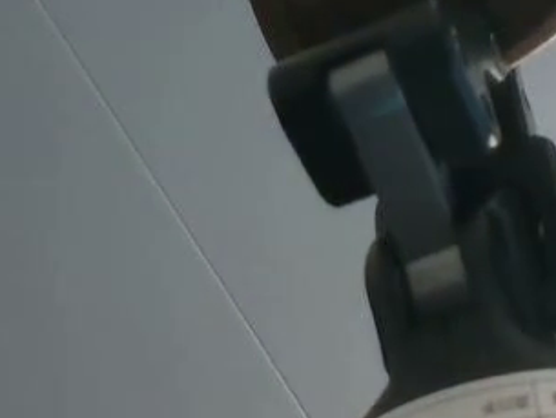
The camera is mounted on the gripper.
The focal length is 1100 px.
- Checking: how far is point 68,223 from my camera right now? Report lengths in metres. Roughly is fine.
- 1.42 metres.
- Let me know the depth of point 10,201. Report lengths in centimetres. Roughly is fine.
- 141 centimetres.
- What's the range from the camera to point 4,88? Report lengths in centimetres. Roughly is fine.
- 137 centimetres.
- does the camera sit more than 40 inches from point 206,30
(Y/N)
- Y.
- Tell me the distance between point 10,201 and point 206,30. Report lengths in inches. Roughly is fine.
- 13 inches.
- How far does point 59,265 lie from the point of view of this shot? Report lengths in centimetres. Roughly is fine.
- 143 centimetres.
